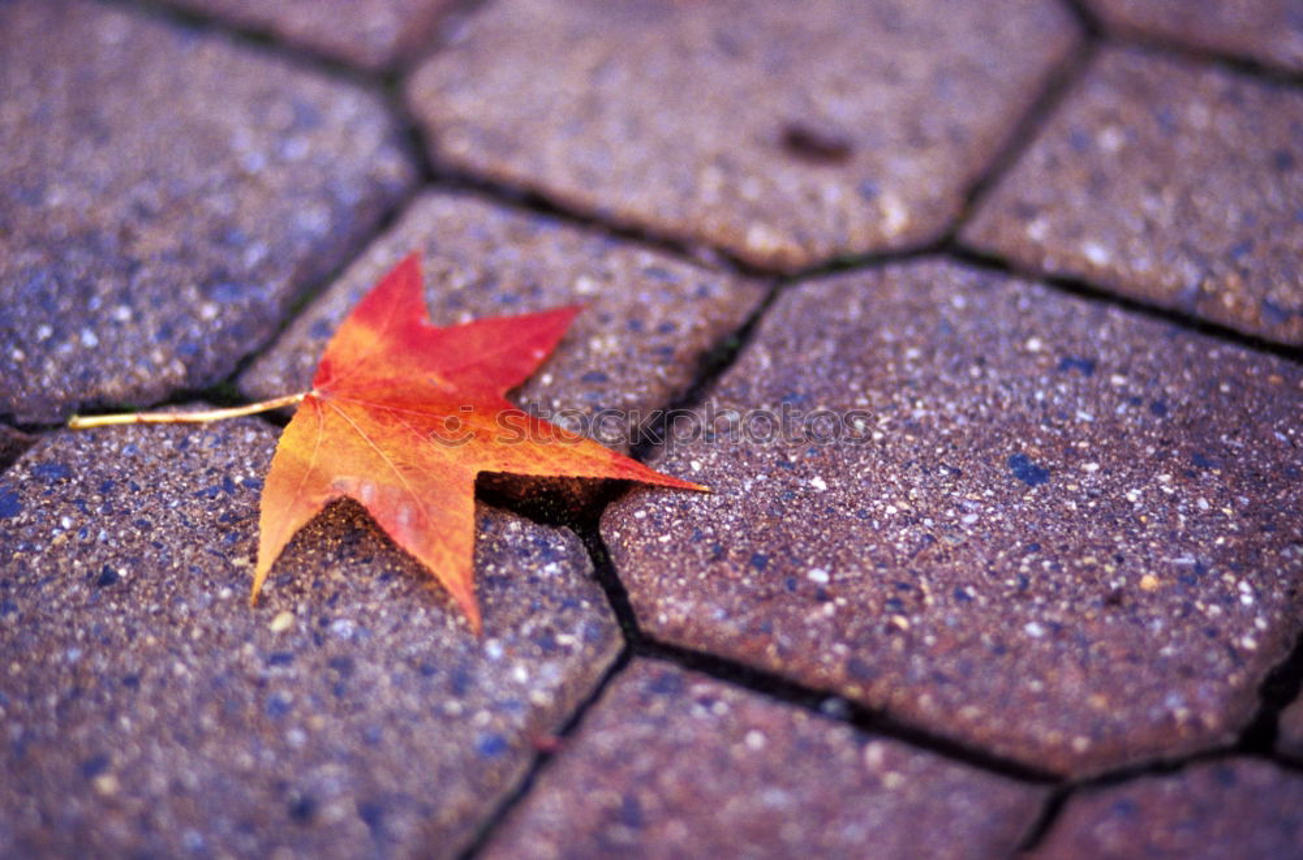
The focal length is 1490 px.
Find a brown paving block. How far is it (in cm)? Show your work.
Pixel: (542, 275)
Edges: (315, 302), (738, 326)
Apparent span = sqrt((738 - 315)^2 + (326 - 302)^2) = 424 px
Physical span: about 11.3 cm
Depth = focal length * physical span / apparent span = 1490 * 11.3 / 424 = 39.7 cm
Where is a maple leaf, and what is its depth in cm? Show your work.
Pixel: (422, 430)
Edges: (266, 481), (579, 309)
Apparent span = sqrt((579 - 266)^2 + (481 - 309)^2) = 357 px
Physical span: about 8.1 cm
Depth = focal length * physical span / apparent span = 1490 * 8.1 / 357 = 33.8 cm
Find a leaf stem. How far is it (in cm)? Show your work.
Pixel: (185, 415)
Edges: (68, 425), (308, 394)
Apparent span = sqrt((308 - 68)^2 + (425 - 394)^2) = 242 px
Physical span: about 5.9 cm
Depth = focal length * physical span / apparent span = 1490 * 5.9 / 242 = 36.3 cm
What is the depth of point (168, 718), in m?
0.312
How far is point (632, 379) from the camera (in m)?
0.377
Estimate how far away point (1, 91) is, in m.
0.457
